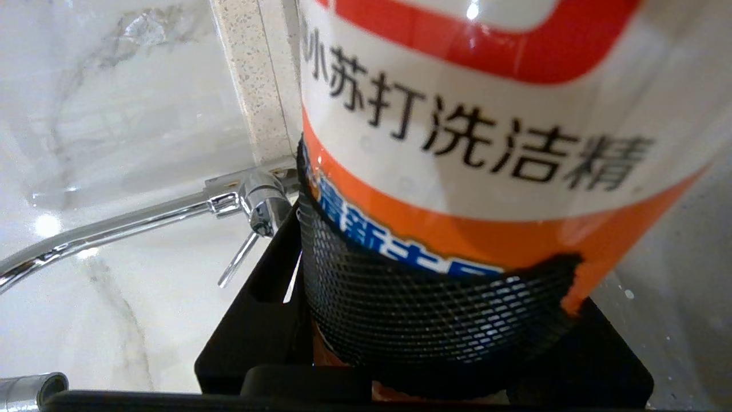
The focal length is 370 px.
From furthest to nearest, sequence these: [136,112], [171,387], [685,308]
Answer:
[171,387]
[136,112]
[685,308]

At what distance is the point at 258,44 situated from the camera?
39.6 cm

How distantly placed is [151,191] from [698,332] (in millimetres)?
546

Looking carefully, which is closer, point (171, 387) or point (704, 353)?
point (704, 353)

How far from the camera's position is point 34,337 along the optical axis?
0.44 m

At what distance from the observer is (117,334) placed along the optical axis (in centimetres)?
48.1

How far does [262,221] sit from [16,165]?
25.3 cm

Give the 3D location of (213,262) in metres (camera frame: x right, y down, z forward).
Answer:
(-0.208, 0.070, 0.499)

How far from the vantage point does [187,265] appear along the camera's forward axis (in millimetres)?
484

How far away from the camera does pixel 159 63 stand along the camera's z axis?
37.8cm

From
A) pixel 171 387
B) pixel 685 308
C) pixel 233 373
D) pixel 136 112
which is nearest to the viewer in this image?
pixel 233 373

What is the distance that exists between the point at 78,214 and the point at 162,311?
0.541 feet

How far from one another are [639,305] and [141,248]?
0.54 metres

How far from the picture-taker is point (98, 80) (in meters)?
0.36

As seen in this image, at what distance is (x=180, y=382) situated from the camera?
0.56m

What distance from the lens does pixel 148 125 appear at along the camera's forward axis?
397 millimetres

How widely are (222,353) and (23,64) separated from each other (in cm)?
41.6

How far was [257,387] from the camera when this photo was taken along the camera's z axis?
6.6 centimetres

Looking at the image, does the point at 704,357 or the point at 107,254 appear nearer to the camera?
the point at 704,357

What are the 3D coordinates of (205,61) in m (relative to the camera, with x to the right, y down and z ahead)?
(-0.174, -0.161, 0.395)

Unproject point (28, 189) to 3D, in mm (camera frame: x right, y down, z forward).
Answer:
(-348, -22, 377)

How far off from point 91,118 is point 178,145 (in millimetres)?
82
